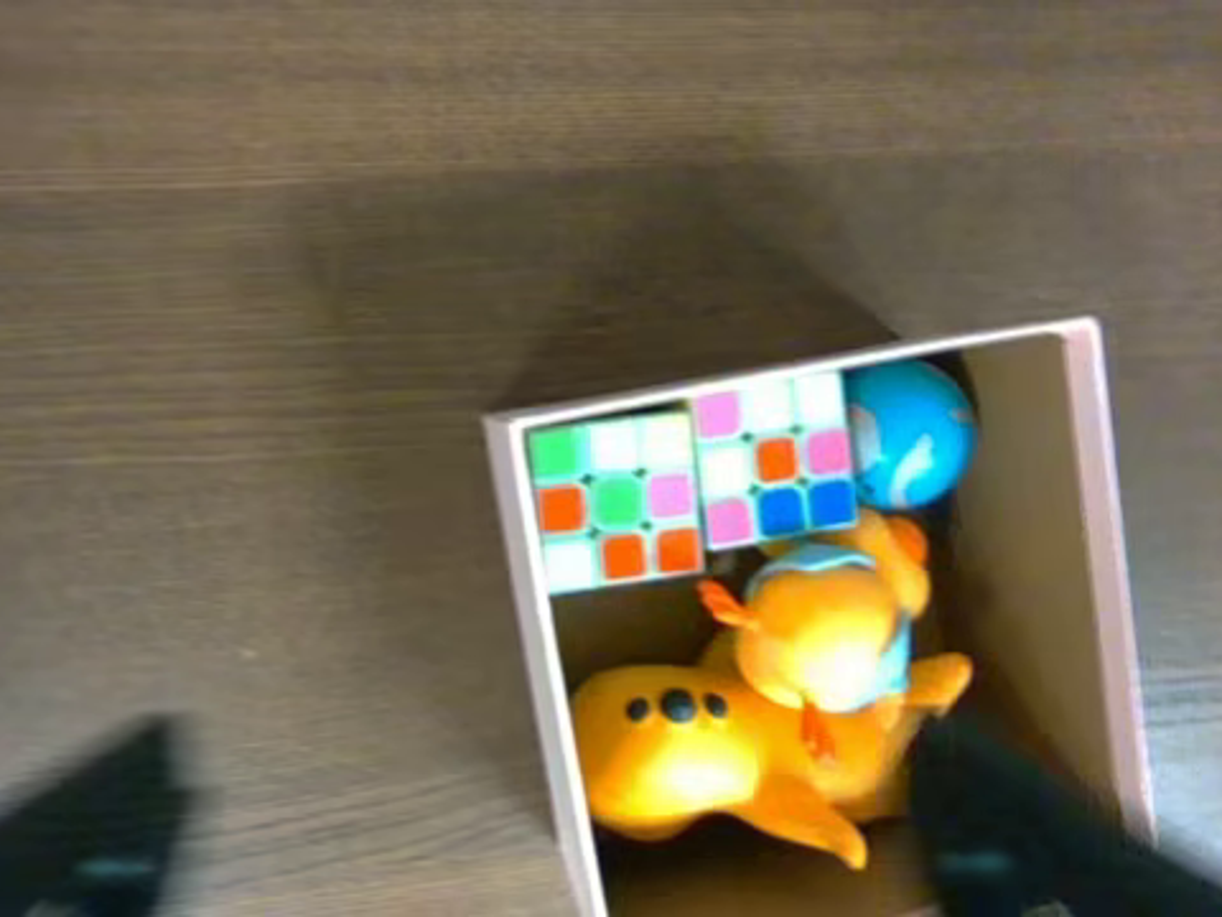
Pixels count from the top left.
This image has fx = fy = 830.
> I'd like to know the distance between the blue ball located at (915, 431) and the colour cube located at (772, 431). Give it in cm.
Approximately 5.3 centimeters.
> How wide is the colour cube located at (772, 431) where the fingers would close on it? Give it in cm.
Approximately 5.4 centimeters.
